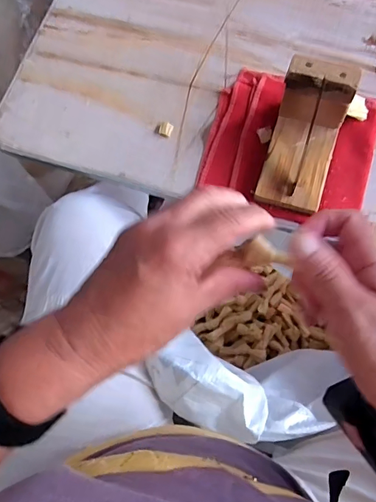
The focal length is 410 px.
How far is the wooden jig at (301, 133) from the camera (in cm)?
36.0
